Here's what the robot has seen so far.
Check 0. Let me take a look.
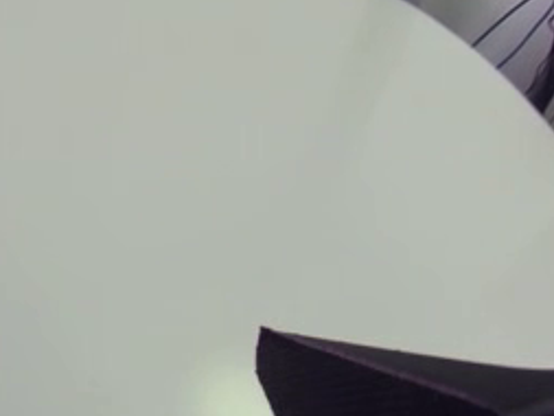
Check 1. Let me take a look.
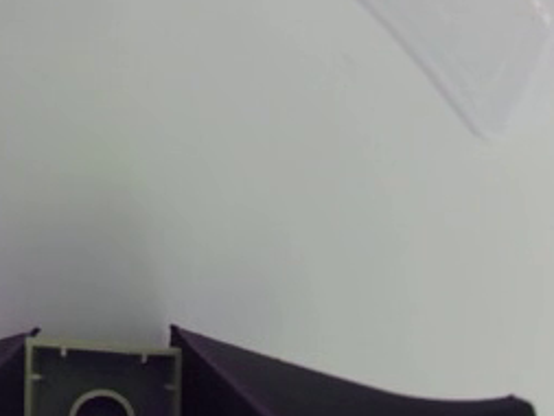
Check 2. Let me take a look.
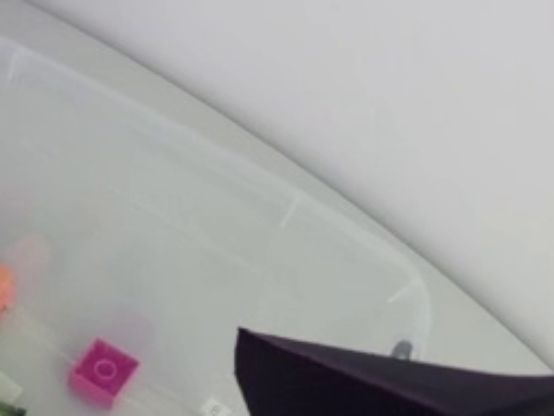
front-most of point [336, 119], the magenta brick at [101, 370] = magenta brick at [101, 370]
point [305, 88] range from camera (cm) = 47.9
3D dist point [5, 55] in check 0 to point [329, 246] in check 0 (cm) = 27.4
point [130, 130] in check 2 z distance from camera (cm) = 21.1
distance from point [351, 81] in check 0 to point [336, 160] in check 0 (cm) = 10.0
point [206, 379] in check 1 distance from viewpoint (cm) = 7.7
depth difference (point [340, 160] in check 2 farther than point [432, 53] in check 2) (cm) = 9.9
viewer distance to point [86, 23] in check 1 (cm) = 13.5
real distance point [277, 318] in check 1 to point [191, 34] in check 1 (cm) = 8.9
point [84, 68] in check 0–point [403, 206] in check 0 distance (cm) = 24.8
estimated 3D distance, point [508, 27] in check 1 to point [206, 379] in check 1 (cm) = 24.0
